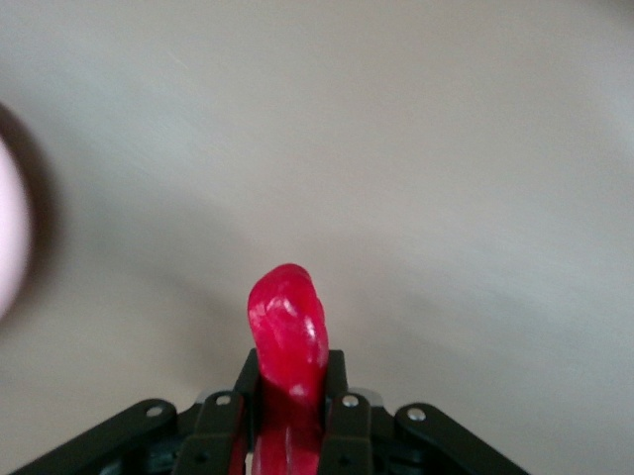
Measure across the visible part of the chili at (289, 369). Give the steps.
True span ~ 2.4 cm
Edges: (259, 370), (326, 368)
Span in pixels = sqrt((326 - 259)**2 + (370 - 368)**2) = 67 px
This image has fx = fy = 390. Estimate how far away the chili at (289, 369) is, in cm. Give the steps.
Depth = focal length * true span / span in pixels = 390 * 2.4 / 67 = 14.0 cm
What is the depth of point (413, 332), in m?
0.276
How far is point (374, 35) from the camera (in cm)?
25.3
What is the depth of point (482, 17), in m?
0.253
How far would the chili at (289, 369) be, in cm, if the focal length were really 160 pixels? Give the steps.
Depth = focal length * true span / span in pixels = 160 * 2.4 / 67 = 5.7 cm
